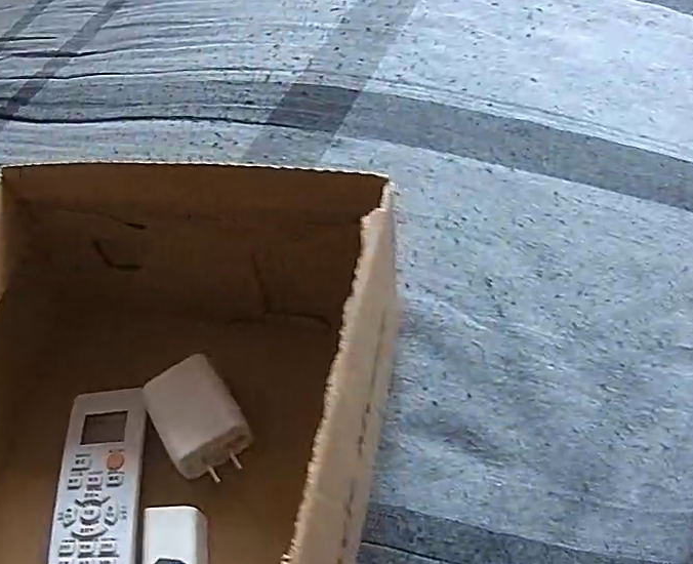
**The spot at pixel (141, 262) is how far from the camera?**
13 inches

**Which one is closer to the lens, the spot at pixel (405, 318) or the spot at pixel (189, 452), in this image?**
The spot at pixel (189, 452)

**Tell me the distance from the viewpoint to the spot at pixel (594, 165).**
16 inches

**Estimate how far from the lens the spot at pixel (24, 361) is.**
13 inches

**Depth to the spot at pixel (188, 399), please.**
12 inches

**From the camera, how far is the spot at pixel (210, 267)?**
13 inches

